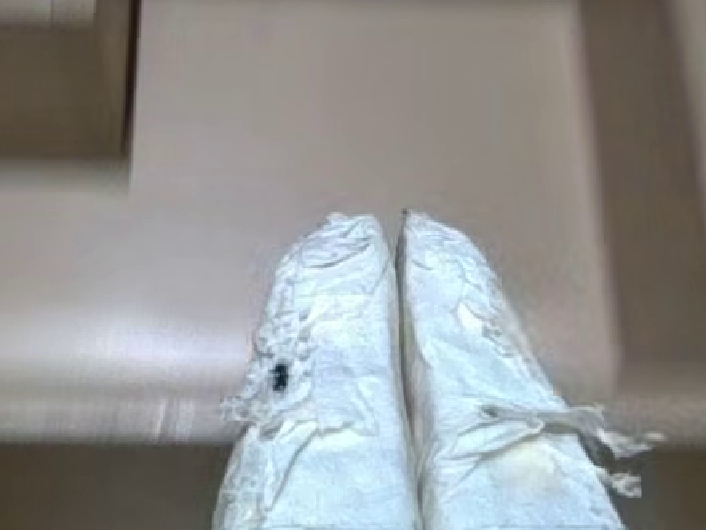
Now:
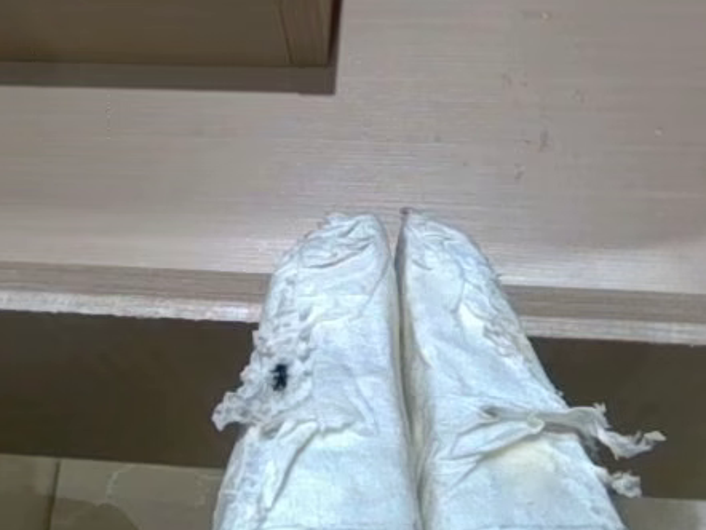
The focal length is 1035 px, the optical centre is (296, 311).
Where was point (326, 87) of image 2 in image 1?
[121, 179]
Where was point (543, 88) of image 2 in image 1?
[333, 176]
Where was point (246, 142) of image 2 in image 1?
[42, 231]
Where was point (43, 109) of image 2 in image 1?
out of view
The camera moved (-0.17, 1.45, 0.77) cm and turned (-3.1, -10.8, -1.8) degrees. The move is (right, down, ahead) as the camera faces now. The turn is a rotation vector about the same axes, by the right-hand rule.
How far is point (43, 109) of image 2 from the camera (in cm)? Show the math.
Same point in image 1: out of view, so can't triangulate
Estimated depth: about 54.1 cm
